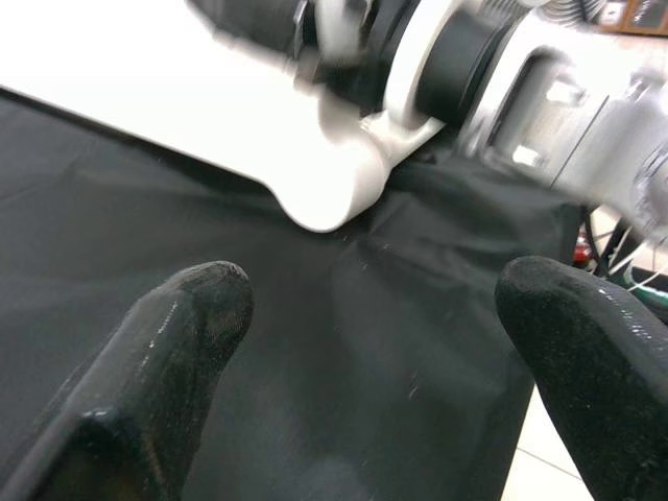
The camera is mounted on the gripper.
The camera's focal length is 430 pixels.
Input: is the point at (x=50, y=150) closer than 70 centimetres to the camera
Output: Yep
